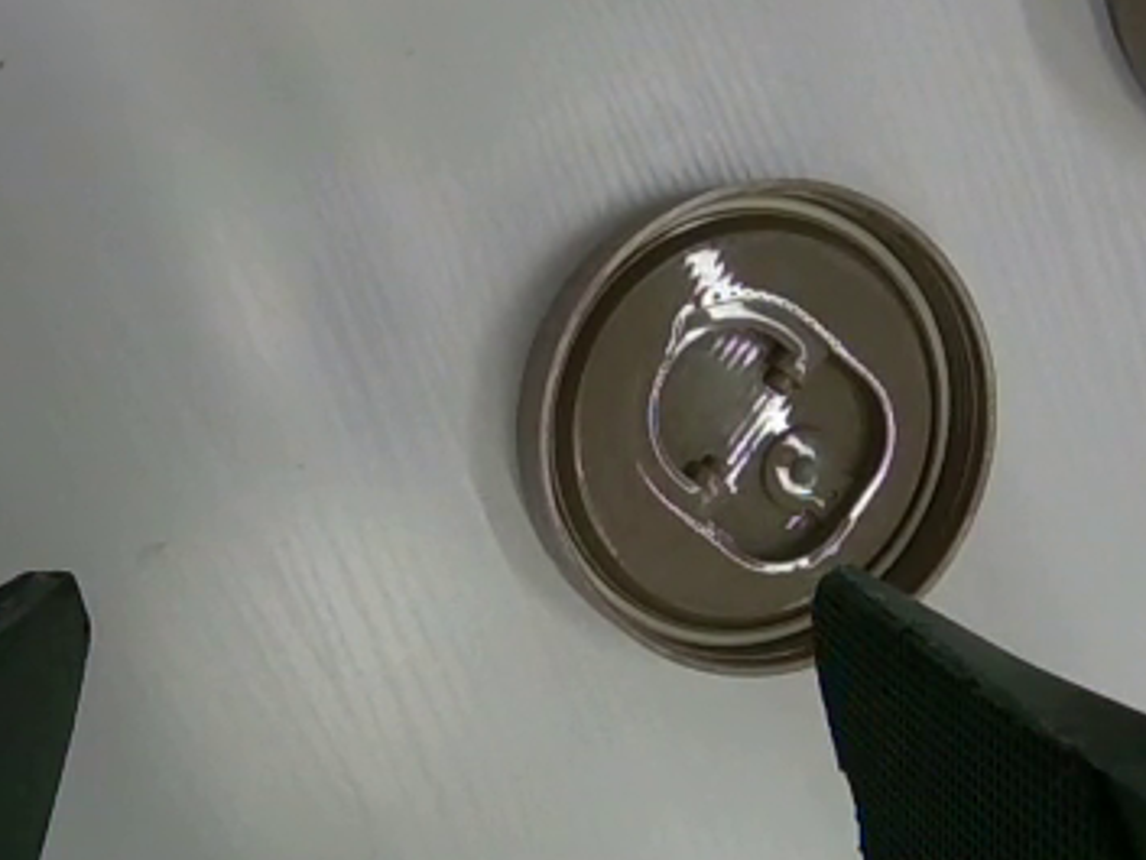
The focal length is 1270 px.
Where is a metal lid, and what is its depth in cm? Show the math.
Position in the image: (754, 404)
Edges: (551, 551), (963, 291)
Apparent size = sqrt((963 - 551)^2 + (551 - 291)^2) = 487 px
Real size: about 11.7 cm
Distance from the camera = focal length * real size / apparent size = 1270 * 11.7 / 487 = 30.5 cm
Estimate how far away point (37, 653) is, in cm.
13.5
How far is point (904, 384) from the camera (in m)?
0.308
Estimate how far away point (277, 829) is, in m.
0.295
